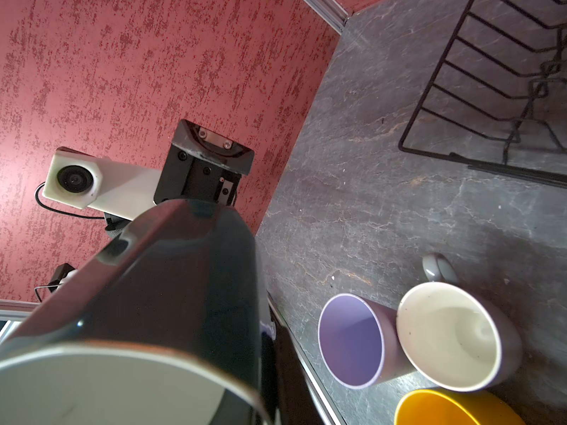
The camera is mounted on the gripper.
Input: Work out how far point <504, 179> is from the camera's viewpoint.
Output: around 31.0cm
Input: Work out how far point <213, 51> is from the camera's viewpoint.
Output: around 59.2cm
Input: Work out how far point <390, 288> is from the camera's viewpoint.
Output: around 38.4cm
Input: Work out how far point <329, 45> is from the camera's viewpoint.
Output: around 73.2cm
